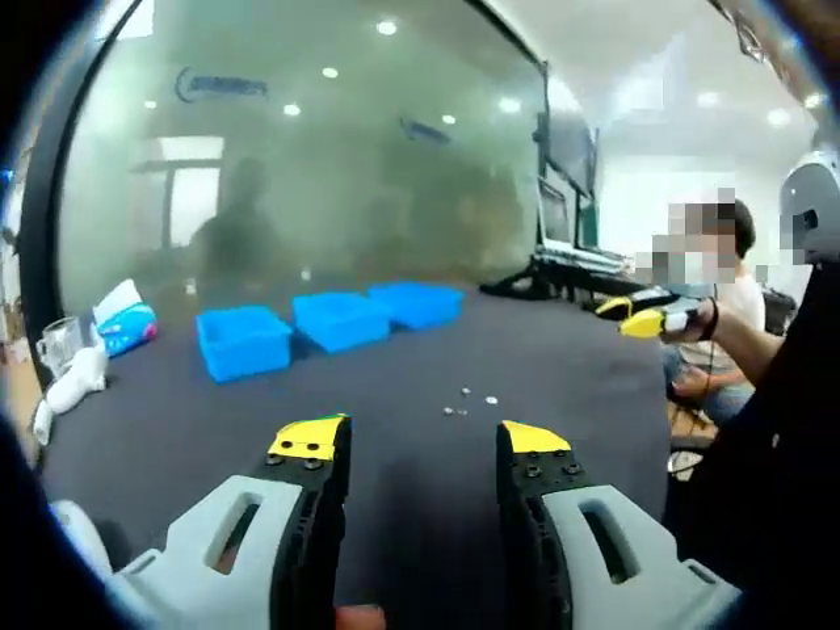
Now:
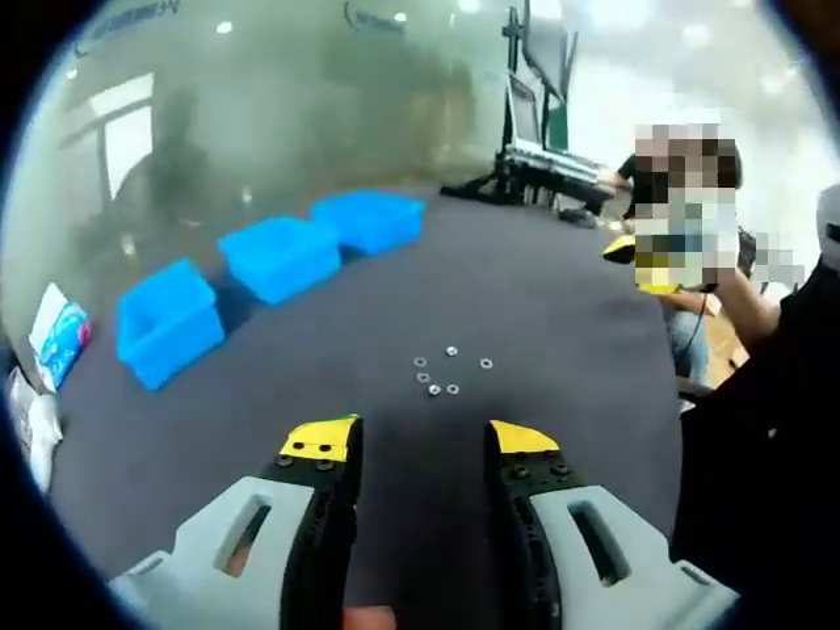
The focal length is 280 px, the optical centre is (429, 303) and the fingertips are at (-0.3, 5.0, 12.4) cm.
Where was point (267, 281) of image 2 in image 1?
[329, 331]
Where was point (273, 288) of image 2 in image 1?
[333, 338]
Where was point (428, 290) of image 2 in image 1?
[457, 355]
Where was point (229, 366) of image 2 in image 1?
[290, 381]
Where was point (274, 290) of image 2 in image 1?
[333, 341]
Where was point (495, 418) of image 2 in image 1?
[507, 420]
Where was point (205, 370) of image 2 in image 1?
[268, 380]
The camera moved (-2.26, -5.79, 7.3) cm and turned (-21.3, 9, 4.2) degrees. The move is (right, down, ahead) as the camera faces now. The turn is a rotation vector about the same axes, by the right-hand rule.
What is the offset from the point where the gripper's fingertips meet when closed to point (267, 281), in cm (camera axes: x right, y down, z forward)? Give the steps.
Same point in image 1: (329, 331)
Lens distortion: too large to triangulate
Depth by eye ~ 25.9 cm
Right of the camera ~ -17.2 cm
Down from the camera ~ -2.4 cm
Offset = (right, down, depth) - fingertips = (-17.2, -2.4, 25.9) - (-0.3, 5.0, 12.4) = (-16.9, -7.4, 13.5) cm
Is that point where the fingertips would close? no
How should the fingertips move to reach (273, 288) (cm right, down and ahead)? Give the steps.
Same point in image 1: (333, 338)
Lens distortion: too large to triangulate
Depth by eye ~ 27.0 cm
Right of the camera ~ -17.0 cm
Down from the camera ~ -1.7 cm
Offset = (right, down, depth) - fingertips = (-17.0, -1.7, 27.0) - (-0.3, 5.0, 12.4) = (-16.7, -6.7, 14.6) cm
Is that point where the fingertips would close? no
